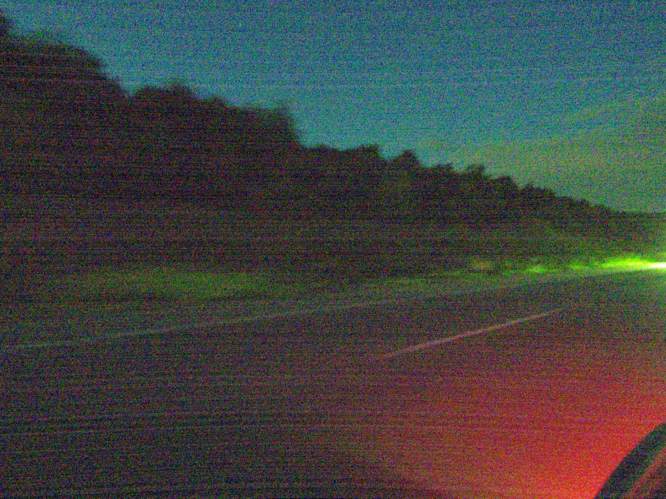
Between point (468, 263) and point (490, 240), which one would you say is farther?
point (490, 240)

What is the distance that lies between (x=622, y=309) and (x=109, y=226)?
52.2 ft

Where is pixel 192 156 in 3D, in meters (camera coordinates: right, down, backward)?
(-10.95, -6.95, -31.68)

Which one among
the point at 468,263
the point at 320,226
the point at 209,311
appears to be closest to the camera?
the point at 209,311

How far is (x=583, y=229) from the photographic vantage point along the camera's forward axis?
55.4 m

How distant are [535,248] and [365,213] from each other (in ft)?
56.8

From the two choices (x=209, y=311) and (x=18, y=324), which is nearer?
(x=18, y=324)

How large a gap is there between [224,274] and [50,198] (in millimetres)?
7715

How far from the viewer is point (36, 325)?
7657mm

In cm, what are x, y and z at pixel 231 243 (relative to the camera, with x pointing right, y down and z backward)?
(-412, -22, -1653)

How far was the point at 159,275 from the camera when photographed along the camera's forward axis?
1184 centimetres

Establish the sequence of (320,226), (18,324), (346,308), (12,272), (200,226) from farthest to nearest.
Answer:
(320,226)
(200,226)
(12,272)
(346,308)
(18,324)

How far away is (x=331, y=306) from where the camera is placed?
10.5 metres

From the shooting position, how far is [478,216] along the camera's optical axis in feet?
132

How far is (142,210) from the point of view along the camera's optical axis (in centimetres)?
1514

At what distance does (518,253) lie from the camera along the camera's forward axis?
31.9m

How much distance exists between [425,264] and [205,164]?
44.0 feet

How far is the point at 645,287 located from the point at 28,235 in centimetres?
2120

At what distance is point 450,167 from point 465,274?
5378cm

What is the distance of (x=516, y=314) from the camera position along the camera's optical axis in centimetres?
945

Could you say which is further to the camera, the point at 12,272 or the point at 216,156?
the point at 216,156

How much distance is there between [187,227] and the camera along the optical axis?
16.3 meters

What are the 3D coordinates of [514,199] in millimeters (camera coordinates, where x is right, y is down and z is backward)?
(31288, -8357, -72893)
